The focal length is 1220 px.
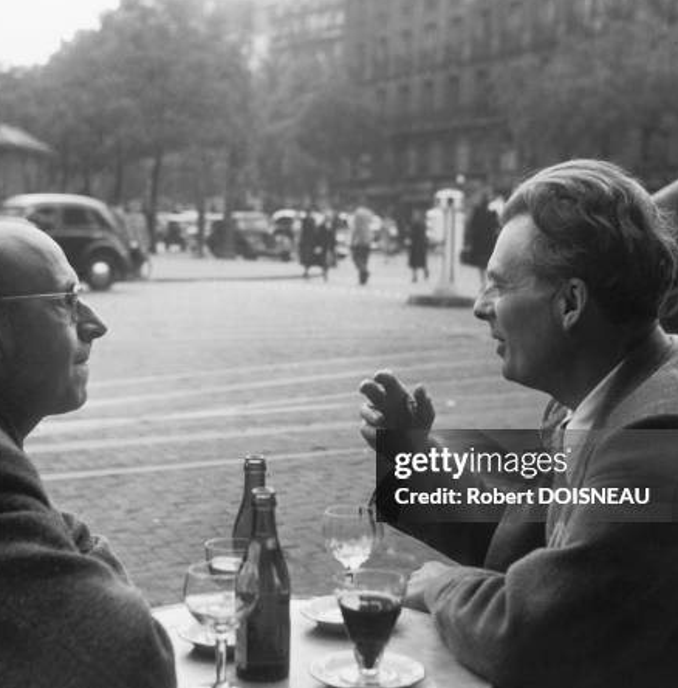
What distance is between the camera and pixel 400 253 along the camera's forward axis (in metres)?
44.1

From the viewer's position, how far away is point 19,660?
1.58 meters

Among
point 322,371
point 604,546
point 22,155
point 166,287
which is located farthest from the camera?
point 22,155

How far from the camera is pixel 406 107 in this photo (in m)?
66.6

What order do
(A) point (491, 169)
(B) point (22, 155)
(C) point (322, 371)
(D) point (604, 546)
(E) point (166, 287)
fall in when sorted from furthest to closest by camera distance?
(A) point (491, 169) > (B) point (22, 155) > (E) point (166, 287) > (C) point (322, 371) > (D) point (604, 546)

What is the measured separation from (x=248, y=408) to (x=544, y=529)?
6529mm

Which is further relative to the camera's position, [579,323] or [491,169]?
[491,169]

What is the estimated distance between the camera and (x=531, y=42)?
53611mm

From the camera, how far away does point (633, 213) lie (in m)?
2.00

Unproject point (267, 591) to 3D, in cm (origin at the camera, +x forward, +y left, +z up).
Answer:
(202, 12, -41)

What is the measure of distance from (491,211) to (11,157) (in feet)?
78.5

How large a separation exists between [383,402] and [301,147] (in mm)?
61156

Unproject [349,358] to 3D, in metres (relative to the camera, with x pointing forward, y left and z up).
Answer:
(11.91, -0.10, -0.14)

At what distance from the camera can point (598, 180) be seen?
2.00 meters

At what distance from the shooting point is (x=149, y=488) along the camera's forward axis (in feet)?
20.2

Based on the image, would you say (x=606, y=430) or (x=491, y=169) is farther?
(x=491, y=169)

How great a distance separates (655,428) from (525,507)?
0.57 metres

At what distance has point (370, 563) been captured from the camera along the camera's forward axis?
235 cm

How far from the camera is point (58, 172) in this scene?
47.1 m

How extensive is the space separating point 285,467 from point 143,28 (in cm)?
3144

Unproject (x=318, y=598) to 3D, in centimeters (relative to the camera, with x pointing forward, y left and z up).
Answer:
(244, 4, -51)

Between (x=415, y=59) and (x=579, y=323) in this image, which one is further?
(x=415, y=59)

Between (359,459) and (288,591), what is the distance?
5037 mm
